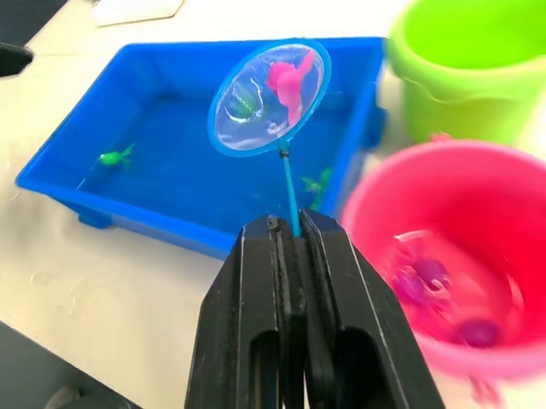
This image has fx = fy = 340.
Farther one, the point at (246,285) or the point at (348,222)? The point at (348,222)
Please report the distance between the lens and the point at (446,287). 21.2 cm
The point at (347,214) is less than 7.1 cm from camera, true? Write 1 for yes and 0 for no. 0
Where along the depth axis is the point at (112,258), counting from the camera? 34.0 cm
